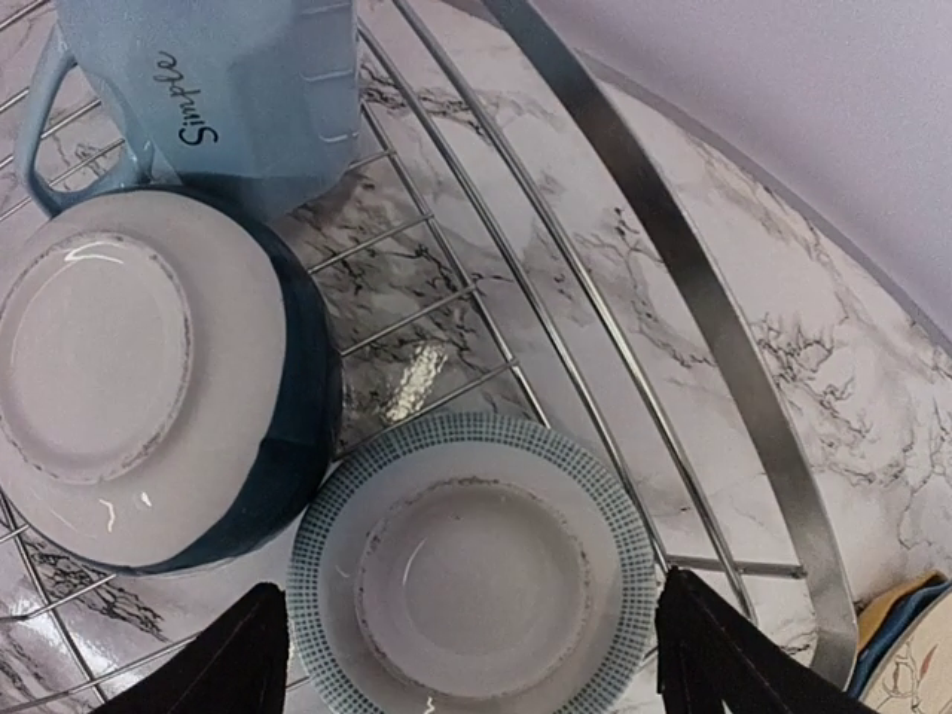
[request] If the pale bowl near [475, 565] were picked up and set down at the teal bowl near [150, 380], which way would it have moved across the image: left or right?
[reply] Left.
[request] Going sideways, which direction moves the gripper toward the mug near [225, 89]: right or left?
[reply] Left.
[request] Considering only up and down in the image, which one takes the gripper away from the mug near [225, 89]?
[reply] Down.
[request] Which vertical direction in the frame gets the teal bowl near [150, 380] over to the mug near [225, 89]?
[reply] Up.
